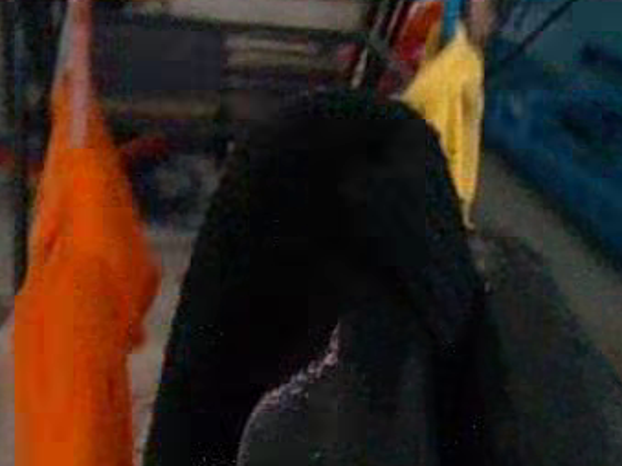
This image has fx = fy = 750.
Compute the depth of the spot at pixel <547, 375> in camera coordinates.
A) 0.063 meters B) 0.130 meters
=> A)
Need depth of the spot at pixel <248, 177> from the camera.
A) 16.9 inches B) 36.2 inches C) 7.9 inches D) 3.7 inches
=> D)
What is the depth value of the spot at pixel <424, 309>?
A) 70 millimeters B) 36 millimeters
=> A)
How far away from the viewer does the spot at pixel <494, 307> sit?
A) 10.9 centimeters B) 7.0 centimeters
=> B)
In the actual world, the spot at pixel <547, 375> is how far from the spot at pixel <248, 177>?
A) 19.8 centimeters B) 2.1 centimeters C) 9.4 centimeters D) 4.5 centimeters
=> D)
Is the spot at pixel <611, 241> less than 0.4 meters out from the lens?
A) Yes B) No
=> B)
